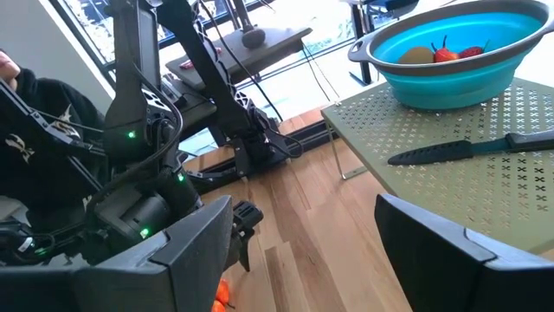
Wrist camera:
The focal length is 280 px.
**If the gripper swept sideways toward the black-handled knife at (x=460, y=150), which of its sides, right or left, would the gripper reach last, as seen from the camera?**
right

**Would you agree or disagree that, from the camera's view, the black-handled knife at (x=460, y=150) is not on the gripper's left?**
agree

